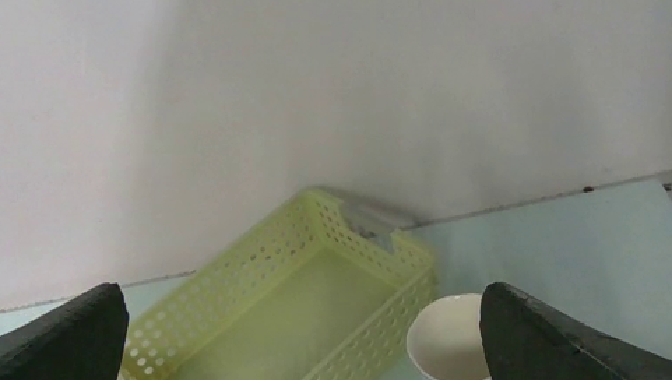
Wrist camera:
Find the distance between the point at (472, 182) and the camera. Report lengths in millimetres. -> Depth: 695mm.
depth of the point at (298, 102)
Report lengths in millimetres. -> Its depth is about 639mm.
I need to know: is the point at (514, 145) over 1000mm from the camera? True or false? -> false
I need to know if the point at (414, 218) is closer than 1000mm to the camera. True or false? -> true
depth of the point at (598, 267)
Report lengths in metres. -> About 0.592m.
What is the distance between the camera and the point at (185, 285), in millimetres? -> 625mm, roughly.
